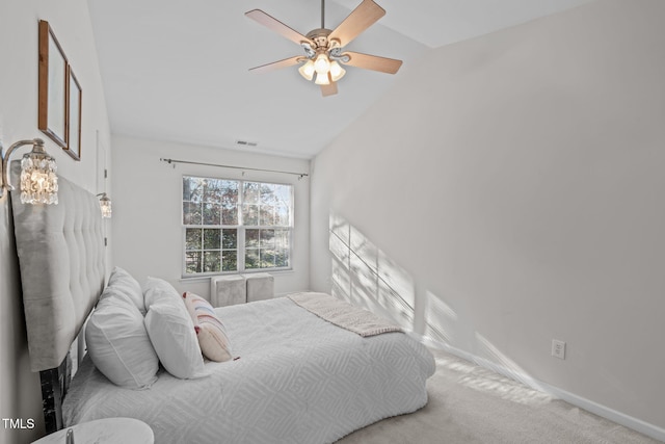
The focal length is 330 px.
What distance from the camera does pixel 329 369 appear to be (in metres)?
1.89

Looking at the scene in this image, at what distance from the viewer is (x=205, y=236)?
15.3 ft

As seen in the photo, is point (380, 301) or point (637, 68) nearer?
point (637, 68)

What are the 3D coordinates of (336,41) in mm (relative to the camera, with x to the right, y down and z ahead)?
(22, -1109, 2033)

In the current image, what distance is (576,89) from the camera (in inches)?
90.6

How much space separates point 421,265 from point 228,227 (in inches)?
112

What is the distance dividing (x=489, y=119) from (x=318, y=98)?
74.0 inches

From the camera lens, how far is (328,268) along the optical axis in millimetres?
4988

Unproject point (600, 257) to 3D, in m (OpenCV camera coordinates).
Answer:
(1.76, 0.23, 2.18)

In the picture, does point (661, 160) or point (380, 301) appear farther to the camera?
point (380, 301)

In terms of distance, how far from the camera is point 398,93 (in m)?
3.72

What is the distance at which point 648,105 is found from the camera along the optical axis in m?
1.98

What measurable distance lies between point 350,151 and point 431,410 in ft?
10.5

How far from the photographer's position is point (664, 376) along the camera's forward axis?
192cm

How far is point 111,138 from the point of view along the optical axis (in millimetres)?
4066

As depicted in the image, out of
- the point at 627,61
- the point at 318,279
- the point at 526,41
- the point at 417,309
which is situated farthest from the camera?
the point at 318,279

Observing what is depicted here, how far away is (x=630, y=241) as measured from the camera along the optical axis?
2.05m

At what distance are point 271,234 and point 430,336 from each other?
2.87 m

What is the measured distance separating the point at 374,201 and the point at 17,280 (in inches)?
133

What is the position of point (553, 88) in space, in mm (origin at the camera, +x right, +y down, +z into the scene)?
(1612, -971, 2420)

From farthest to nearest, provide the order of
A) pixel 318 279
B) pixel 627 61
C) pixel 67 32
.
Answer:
1. pixel 318 279
2. pixel 627 61
3. pixel 67 32

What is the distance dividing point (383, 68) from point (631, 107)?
1.56m
